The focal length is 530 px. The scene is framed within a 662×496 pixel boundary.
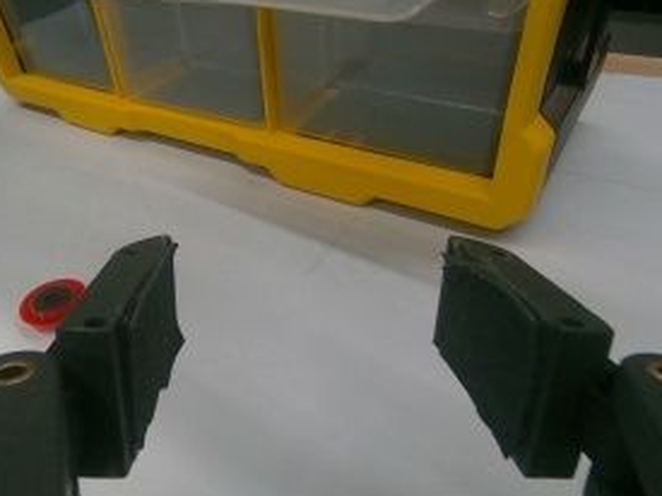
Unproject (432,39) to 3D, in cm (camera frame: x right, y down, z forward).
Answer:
(4.0, -8.4, 22.0)

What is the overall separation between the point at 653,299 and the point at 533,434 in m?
0.170

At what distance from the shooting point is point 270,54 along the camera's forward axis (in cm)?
26.1

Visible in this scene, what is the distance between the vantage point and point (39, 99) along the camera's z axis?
1.212 feet

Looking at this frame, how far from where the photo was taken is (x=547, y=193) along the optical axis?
0.279 m

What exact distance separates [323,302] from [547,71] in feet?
0.400

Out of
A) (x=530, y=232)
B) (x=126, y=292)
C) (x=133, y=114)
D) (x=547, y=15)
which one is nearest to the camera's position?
(x=126, y=292)

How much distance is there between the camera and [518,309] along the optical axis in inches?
3.30

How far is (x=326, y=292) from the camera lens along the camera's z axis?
8.96 inches

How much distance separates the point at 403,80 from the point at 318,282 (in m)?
0.096

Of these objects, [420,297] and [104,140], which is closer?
[420,297]

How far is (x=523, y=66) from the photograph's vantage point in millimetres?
200

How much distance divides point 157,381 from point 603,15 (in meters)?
0.272

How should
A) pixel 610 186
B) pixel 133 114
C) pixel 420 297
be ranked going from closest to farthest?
pixel 420 297 → pixel 610 186 → pixel 133 114

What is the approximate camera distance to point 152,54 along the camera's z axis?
0.300m

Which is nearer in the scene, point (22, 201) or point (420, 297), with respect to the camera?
point (420, 297)

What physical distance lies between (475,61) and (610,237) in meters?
0.103

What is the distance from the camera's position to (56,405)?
0.194 ft

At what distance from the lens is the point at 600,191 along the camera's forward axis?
279 millimetres

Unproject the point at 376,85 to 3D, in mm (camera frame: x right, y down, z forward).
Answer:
(20, -74, 245)

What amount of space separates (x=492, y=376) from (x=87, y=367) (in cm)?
6.5

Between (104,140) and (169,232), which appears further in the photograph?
(104,140)

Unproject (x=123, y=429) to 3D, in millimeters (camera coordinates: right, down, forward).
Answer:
(-30, 26, 72)
